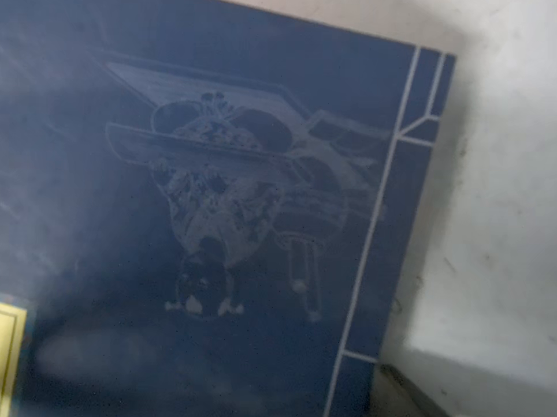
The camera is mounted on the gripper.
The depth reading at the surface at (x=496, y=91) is 0.097 m.
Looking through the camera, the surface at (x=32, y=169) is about 0.077 m away.
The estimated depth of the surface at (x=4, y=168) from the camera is 0.076 m.
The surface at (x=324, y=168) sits 0.093 m from the camera.
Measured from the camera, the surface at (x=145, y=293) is 0.090 m away.
